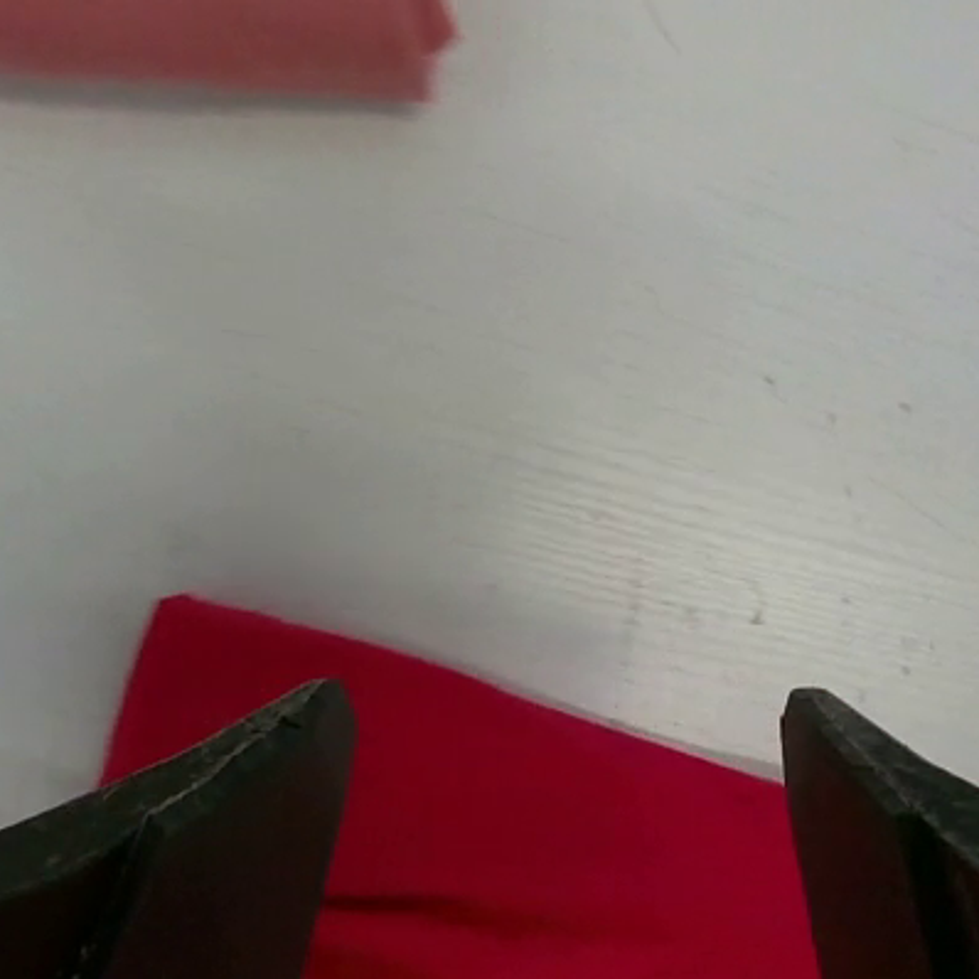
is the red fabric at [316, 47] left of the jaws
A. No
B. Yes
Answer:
B
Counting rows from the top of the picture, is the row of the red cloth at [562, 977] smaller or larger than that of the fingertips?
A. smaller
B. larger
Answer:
B
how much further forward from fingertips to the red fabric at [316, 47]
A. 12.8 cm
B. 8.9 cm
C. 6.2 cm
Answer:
A
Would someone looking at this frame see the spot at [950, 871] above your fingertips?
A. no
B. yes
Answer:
A
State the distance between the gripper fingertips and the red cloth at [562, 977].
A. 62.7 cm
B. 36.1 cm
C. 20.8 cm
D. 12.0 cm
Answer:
D
